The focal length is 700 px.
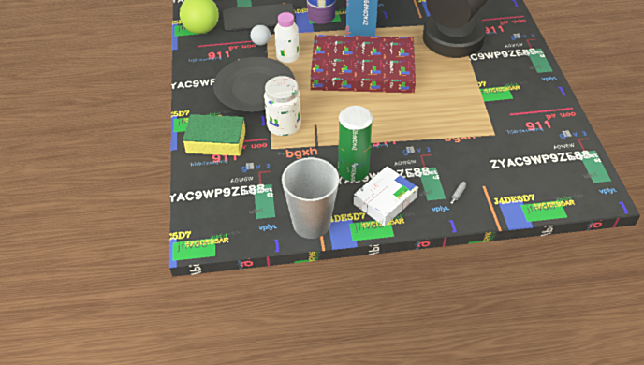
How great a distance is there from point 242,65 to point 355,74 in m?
0.23

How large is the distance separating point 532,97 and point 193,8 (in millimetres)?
688

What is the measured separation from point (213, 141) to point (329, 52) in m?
0.32

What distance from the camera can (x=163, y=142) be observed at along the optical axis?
2475mm

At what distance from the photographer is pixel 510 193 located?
1.18 meters

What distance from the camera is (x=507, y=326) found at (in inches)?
78.69

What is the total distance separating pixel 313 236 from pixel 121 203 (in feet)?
4.42

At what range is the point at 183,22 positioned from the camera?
1.43 meters

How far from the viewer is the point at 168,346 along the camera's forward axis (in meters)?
1.96

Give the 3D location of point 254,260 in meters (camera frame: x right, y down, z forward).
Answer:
(-0.107, 0.123, 1.103)

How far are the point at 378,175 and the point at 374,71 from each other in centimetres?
26.3

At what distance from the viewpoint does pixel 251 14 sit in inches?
58.79

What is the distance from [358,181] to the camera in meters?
1.19

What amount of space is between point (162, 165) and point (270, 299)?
0.67 m

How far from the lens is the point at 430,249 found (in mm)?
2171

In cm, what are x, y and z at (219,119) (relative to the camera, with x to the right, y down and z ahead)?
(-18.3, -11.3, 124.7)

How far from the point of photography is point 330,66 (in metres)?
1.35

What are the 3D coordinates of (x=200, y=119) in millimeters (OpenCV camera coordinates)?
(-216, -113, 1247)
